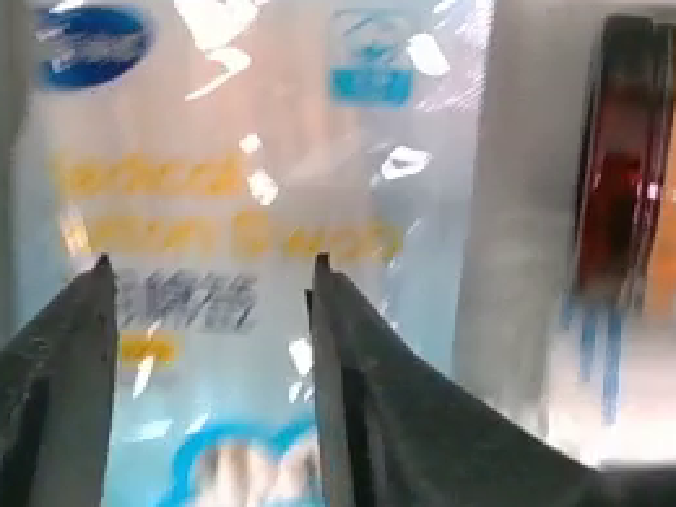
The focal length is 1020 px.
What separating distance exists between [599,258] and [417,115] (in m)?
0.040

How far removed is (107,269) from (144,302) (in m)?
0.021

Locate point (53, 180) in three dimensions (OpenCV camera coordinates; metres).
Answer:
(-0.050, -0.013, 0.177)

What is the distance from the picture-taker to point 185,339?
0.618 ft

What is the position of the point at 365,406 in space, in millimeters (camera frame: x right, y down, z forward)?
(2, 14, 97)

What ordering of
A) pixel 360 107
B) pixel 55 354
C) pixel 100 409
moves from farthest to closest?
pixel 360 107, pixel 100 409, pixel 55 354

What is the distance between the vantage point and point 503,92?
6.91 inches

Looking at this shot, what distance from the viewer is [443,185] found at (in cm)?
17.8

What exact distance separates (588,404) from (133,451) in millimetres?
87

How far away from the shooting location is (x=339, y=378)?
10.7 centimetres

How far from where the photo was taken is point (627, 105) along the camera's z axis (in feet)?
0.459

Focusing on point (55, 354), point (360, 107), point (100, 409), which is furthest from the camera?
point (360, 107)

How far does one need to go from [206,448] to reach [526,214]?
2.95 inches

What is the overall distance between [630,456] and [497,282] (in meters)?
0.036

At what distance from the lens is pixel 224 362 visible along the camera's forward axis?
0.625 feet

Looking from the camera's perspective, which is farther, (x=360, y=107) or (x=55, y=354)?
(x=360, y=107)

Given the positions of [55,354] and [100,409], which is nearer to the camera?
[55,354]

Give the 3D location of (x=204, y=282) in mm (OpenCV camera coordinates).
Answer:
(-24, 5, 183)

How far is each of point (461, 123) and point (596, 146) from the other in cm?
3.4

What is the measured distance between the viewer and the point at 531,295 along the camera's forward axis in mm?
185

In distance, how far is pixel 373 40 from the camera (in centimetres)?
16.3

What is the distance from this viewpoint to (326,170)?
17.2 cm
